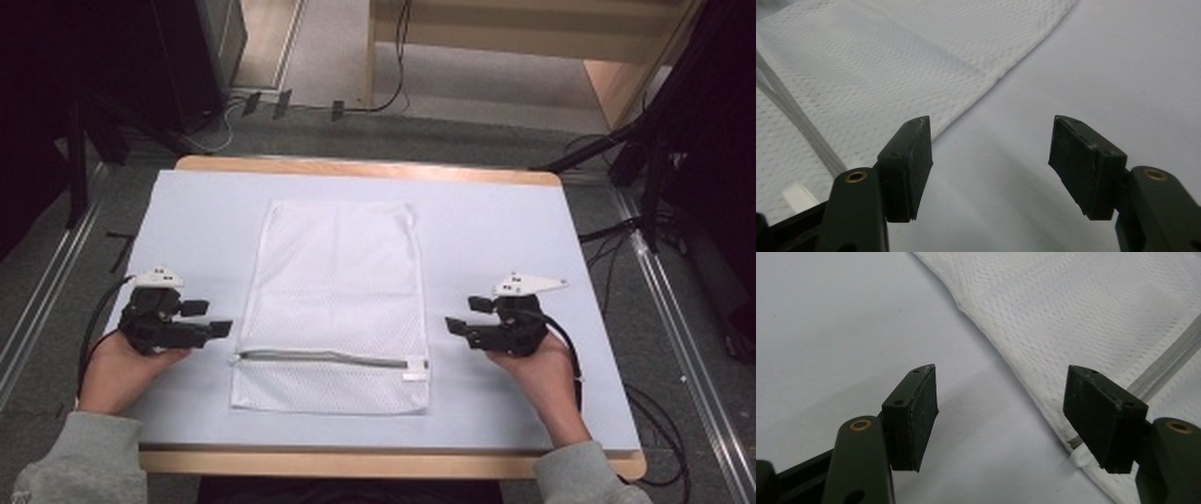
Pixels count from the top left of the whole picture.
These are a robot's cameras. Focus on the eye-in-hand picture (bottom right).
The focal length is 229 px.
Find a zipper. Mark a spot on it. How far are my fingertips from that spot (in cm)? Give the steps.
Where the fingertips would meet: at (998, 382), depth ≈ 11.2 cm
Zipper: at (1170, 365), depth ≈ 18.7 cm
Ahead = object depth - fingertip depth = 18.7 - 11.2 = 7.5 cm
Right of the fingertips ≈ 15.0 cm
Down from the fingertips ≈ -1.3 cm
Straight-line distance = √(ahead² + right² + down²) = √(7.5² + 15.0² + (-1.3)²) = 16.8 cm
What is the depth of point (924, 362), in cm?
14.6
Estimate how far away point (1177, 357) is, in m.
0.19
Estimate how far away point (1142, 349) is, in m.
0.19
